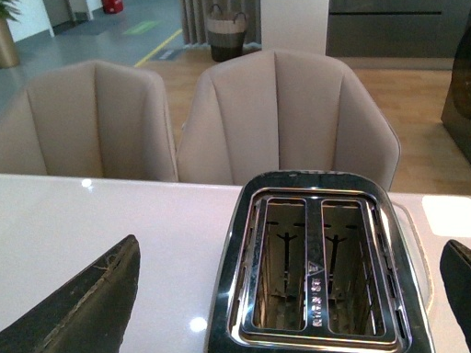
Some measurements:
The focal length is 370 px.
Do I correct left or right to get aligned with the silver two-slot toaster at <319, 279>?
right
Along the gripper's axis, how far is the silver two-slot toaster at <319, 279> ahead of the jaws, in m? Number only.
0.121
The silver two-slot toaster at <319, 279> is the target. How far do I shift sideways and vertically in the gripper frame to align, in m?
0.037 right, then 0.142 down
